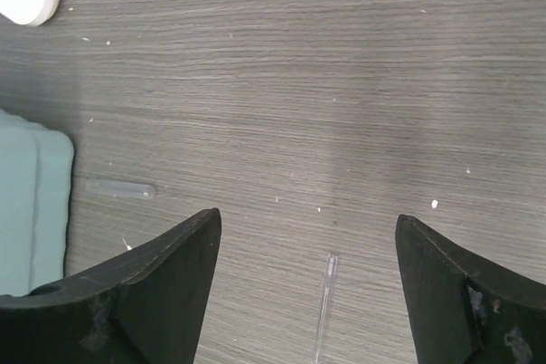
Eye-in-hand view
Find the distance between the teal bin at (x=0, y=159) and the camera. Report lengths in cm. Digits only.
30.6
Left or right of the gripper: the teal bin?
left
